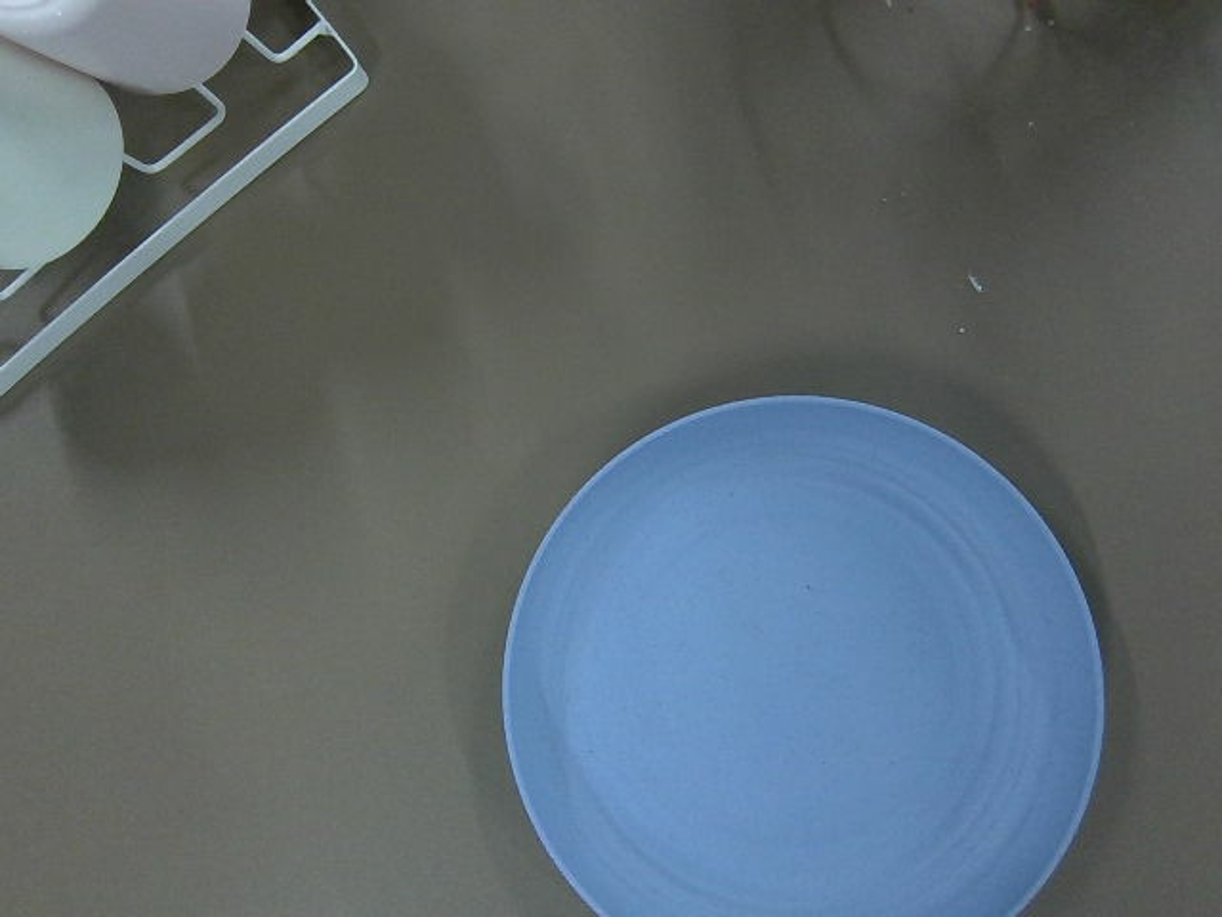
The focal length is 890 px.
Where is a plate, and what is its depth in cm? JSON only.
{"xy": [804, 688], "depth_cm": 35.9}
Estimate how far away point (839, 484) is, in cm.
36.1
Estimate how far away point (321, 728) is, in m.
0.373
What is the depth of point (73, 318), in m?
0.385
